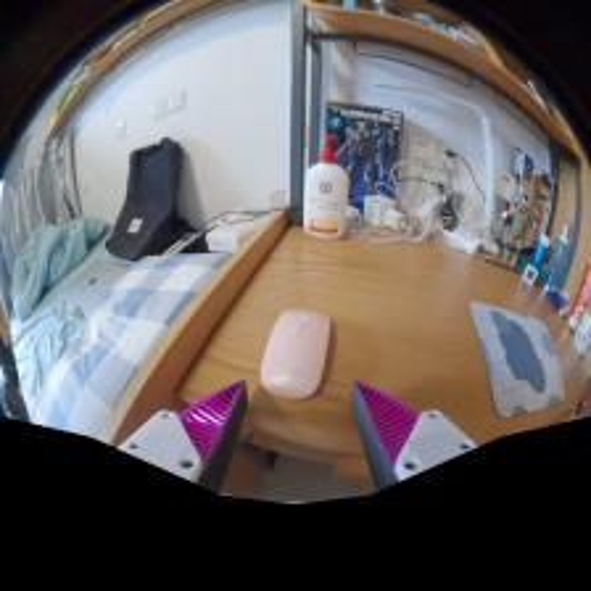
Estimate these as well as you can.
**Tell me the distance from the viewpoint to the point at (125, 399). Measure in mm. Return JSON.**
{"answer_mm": 143}

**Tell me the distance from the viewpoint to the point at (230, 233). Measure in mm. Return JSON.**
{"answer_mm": 576}

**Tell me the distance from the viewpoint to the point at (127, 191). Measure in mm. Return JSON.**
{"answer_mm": 725}

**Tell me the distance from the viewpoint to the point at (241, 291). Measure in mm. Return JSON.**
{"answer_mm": 332}

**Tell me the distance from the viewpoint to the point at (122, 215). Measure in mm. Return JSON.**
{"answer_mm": 741}

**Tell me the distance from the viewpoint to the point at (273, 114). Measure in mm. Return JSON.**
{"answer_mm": 527}

